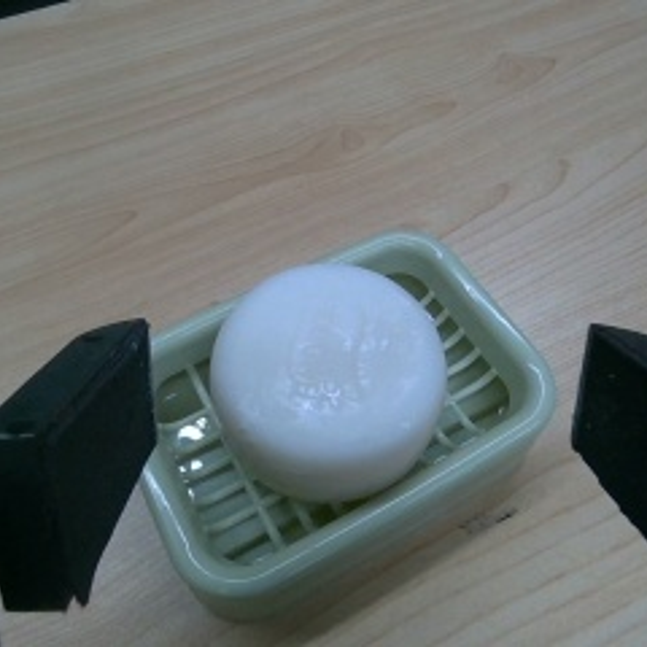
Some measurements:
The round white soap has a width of 6 cm.
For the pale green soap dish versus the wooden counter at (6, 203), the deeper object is the wooden counter.
